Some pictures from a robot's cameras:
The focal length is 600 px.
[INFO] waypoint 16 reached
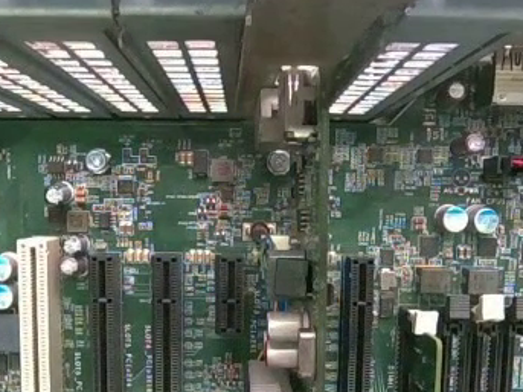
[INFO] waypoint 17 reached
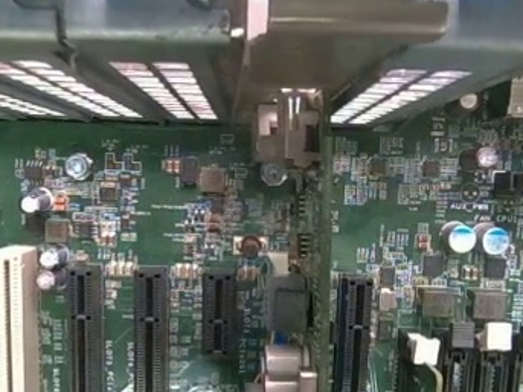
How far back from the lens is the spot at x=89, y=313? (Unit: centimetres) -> 17.7
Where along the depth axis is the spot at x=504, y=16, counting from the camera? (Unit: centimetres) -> 7.3
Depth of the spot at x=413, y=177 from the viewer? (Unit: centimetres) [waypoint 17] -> 18.3
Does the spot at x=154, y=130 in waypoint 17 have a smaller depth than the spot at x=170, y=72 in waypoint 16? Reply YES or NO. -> NO
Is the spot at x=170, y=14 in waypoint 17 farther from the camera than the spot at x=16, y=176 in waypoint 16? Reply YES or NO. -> NO
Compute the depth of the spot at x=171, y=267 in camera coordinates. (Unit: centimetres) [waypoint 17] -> 18.2
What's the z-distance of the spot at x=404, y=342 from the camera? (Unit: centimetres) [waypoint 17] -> 17.8
